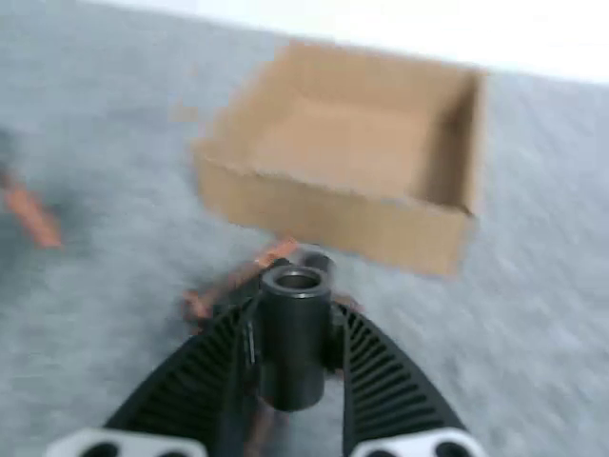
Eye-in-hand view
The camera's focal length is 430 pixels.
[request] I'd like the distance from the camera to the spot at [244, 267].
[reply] 9.6 in.
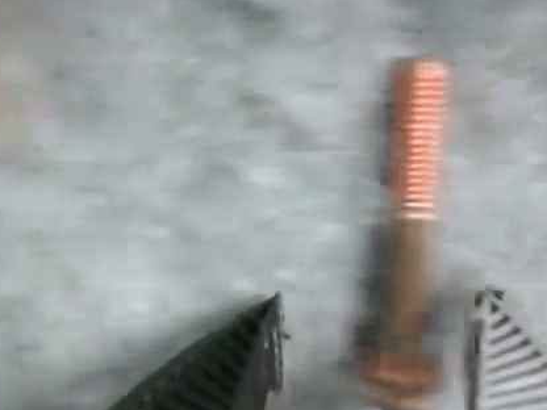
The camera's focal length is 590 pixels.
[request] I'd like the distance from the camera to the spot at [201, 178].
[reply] 4.8 in.
